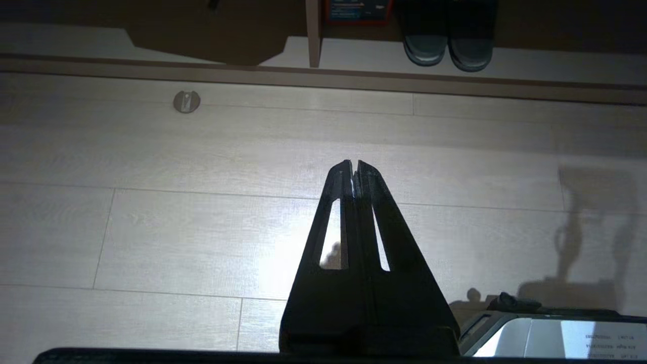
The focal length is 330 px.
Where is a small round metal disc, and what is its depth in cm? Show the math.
Pixel: (187, 99)
Endpoints: (173, 102), (199, 102)
Size in pixels = 199 - 173 = 26 px
True size: about 5.8 cm
Distance from the camera = focal length * true size / size in pixels = 330 * 5.8 / 26 = 73.6 cm
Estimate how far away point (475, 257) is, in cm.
64.4
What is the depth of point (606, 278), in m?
0.64
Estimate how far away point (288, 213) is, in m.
0.66
